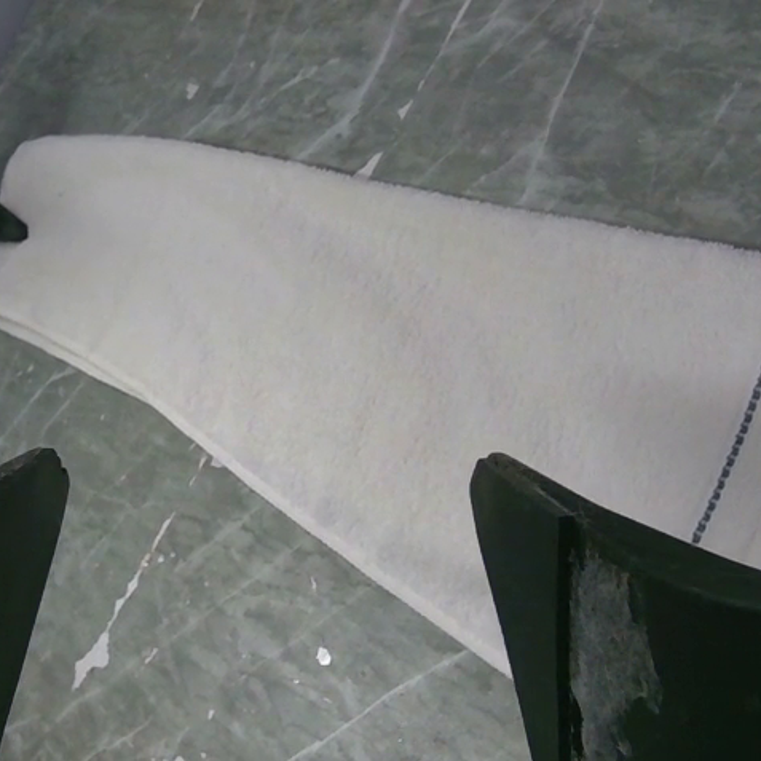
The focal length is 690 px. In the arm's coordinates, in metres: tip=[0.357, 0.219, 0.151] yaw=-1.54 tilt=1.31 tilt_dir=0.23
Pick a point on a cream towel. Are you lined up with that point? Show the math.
Cream towel: pixel (372, 303)
Where the gripper would land if lowered vertically: (508, 544)
Offset right in the image ≈ -0.051 m
Offset up in the image ≈ 0.114 m
Image right, in the arm's axes = (cos(yaw), sin(yaw)) = (cos(-1.54), sin(-1.54)) = (0.031, -1.000)
Image up, in the arm's axes = (-sin(yaw), cos(yaw)) = (1.000, 0.031)
Move = offset right × image right + offset up × image up = -0.051 × (0.031, -1.000) + 0.114 × (1.000, 0.031) = (0.112, 0.055) m
Target = tip + move = (0.357, 0.219) + (0.112, 0.055) = (0.469, 0.274) m
Length of the move = √(0.112² + 0.055²) = 0.125 m
Lined up (within 0.02 m)? 0.125 ≥ 0.02, so no
